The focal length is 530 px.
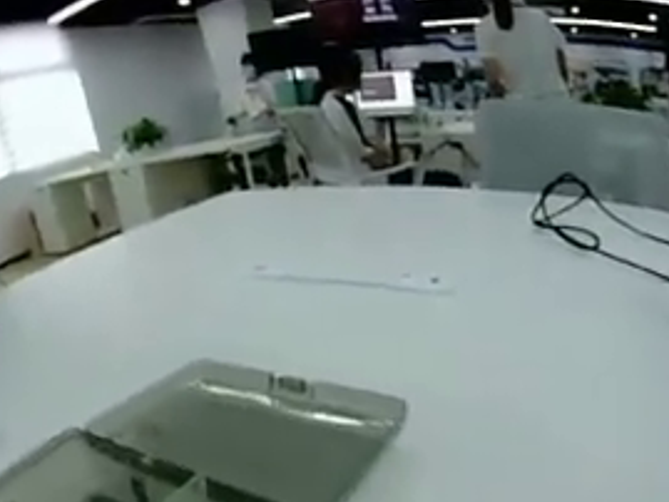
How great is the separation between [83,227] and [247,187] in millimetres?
1607

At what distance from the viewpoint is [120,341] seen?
1.630 feet

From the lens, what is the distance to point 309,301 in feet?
1.79

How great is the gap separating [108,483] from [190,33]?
698.3 centimetres

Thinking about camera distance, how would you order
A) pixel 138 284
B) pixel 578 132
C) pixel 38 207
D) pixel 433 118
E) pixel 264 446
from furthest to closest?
pixel 38 207
pixel 433 118
pixel 578 132
pixel 138 284
pixel 264 446

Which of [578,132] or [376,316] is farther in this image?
[578,132]

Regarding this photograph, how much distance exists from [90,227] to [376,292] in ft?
14.95

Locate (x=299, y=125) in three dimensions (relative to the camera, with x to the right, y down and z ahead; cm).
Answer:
(-12.6, -55.7, 230.6)

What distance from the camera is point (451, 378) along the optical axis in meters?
0.38

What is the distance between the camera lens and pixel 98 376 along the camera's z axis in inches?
16.67

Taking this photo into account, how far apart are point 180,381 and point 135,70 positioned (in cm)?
614.9

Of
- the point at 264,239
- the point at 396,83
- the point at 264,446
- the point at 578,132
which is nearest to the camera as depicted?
the point at 264,446

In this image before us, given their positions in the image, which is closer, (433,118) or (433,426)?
(433,426)

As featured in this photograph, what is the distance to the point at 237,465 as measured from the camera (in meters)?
0.25

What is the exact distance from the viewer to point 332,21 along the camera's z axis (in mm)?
2697

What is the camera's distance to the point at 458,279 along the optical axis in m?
0.58

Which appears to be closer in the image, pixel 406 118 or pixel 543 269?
pixel 543 269

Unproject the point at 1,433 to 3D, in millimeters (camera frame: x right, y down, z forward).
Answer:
(-263, 139, 339)

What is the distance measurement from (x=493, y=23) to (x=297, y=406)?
2.19m

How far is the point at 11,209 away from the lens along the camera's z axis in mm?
4354

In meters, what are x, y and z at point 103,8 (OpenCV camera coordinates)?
(-2.238, -2.855, 5.072)

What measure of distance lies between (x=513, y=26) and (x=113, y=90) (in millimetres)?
4672

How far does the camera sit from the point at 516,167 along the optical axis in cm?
109.0
